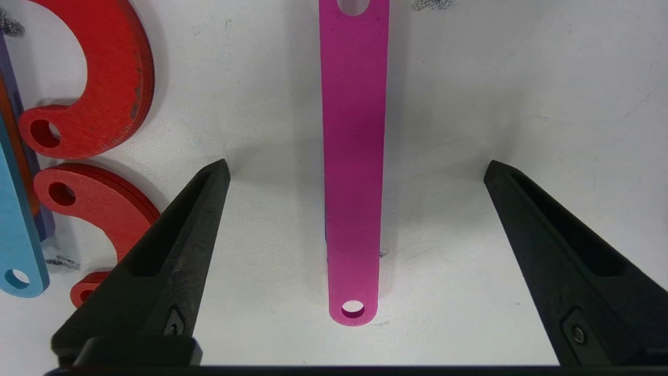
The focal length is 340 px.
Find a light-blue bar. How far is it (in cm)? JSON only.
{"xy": [18, 219], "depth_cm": 12.4}
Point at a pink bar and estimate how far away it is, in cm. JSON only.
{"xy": [353, 156], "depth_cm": 11.1}
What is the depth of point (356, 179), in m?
0.11
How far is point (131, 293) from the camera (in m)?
0.07
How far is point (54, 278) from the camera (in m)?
0.15
